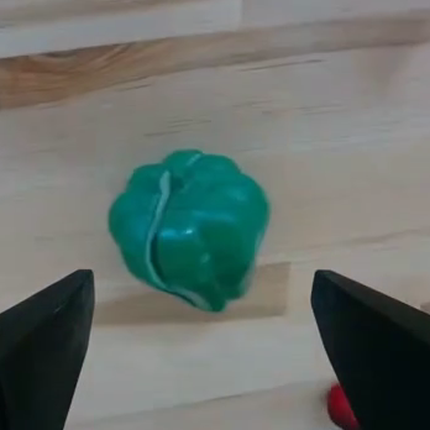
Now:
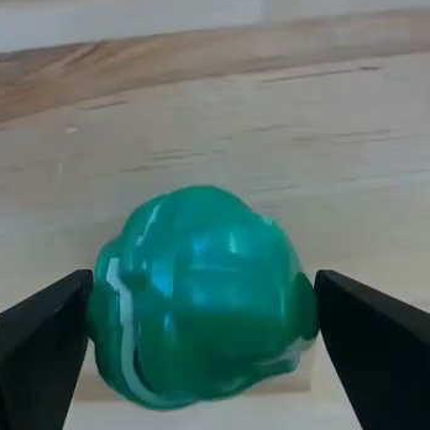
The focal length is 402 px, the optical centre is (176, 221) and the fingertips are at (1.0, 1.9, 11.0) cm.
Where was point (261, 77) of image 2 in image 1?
[241, 67]
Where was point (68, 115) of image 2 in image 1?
[106, 94]
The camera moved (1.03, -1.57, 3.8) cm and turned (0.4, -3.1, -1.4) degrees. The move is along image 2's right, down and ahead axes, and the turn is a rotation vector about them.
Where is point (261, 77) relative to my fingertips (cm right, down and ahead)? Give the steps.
Same point in image 1: (241, 67)
Lens distortion: small
With the camera's turn undone = (241, 67) rotated by (-0.4, 3.1, 1.4) degrees = (267, 71)
Shift in x = 267 - 261 = 6 px, too small to triangulate
Depth by eye ≈ 9.0 cm
Right of the camera = (x - centre x) × depth / focal length = (261 - 176) × 9.0 / 402 = 1.9 cm
Down from the camera = (y - centre y) × depth / focal length = (77 - 221) × 9.0 / 402 = -3.2 cm
Offset = (right, down, depth) - fingertips = (1.9, -3.2, 9.0) - (1.0, 1.9, 11.0) = (0.9, -5.1, -2.0) cm
Would the fingertips close on that exact spot? no
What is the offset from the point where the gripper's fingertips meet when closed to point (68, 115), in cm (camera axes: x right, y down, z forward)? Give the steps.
Same point in image 1: (106, 94)
Lens distortion: small
With the camera's turn undone = (106, 94) rotated by (-0.4, 3.1, 1.4) degrees = (131, 97)
Shift in x = 131 - 68 = 63 px
Pixels from centre = 131 - 176 = -45 px
Depth = (focal length × move right - pixels from centre × move ahead) / shift = (402 × 1.03 - (-45) × 3.8) / 63 = (414.06 - (-171)) / 63 = 585.06 / 63 = 9.3 cm
Right of the camera = (x - centre x) × depth / focal length = (68 - 176) × 9.3 / 402 = -2.5 cm
Down from the camera = (y - centre y) × depth / focal length = (115 - 221) × 9.3 / 402 = -2.5 cm
Offset = (right, down, depth) - fingertips = (-2.5, -2.5, 9.3) - (1.0, 1.9, 11.0) = (-3.5, -4.4, -1.7) cm
Would the fingertips close on that exact spot? no
